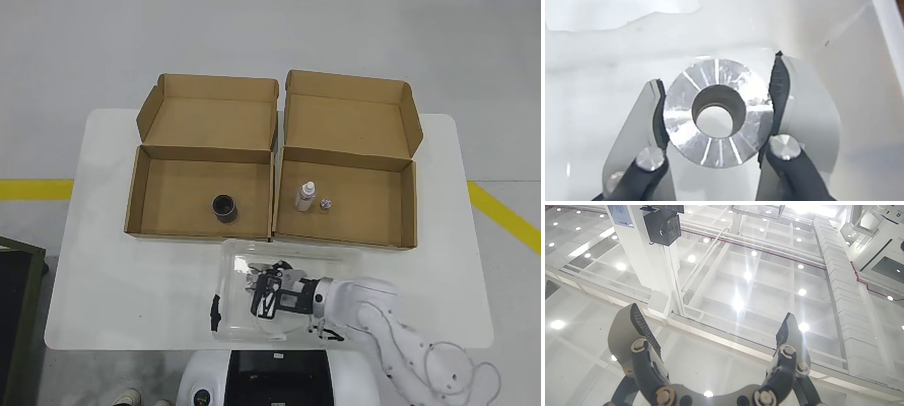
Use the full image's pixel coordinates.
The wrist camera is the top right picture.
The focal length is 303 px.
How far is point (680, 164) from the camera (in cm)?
18.4
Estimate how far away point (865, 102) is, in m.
0.133
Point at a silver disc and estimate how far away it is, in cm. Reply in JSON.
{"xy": [688, 133], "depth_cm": 10.2}
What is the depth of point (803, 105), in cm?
9.9
